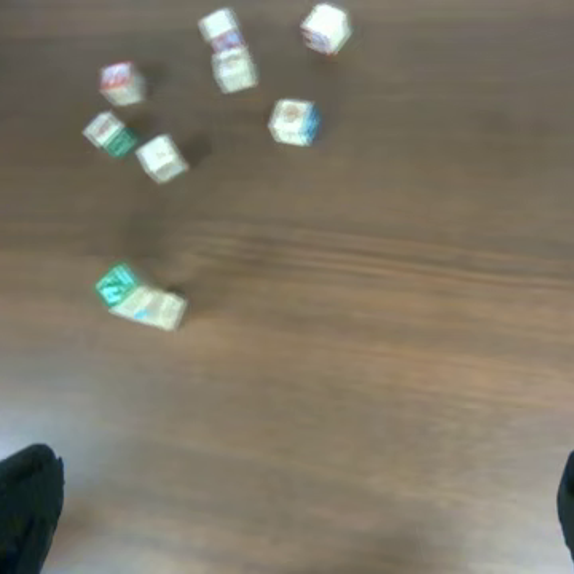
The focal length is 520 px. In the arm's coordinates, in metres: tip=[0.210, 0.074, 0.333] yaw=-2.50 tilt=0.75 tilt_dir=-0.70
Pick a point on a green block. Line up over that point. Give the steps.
Green block: at (115, 286)
Going straight down, the gripper lands at: (396, 450)
Gap right in the picture ~ -0.223 m
Gap up in the picture ~ 0.131 m
Picture right, in the arm's axes = (cos(yaw), sin(yaw)) = (cos(-2.50), sin(-2.50)) = (-0.801, -0.598)
Picture up, in the arm's axes = (-sin(yaw), cos(yaw)) = (0.598, -0.801)
Move = gap right * picture right + gap up * picture up = -0.223 * (-0.801, -0.598) + 0.131 * (0.598, -0.801) = (0.257, 0.028) m
Target = tip + move = (0.210, 0.074) + (0.257, 0.028) = (0.467, 0.102) m
Distance to move = sqrt(0.257**2 + 0.028**2) = 0.259 m
Lined up to begin with (within 0.02 m)? 0.259 >= 0.02, so no
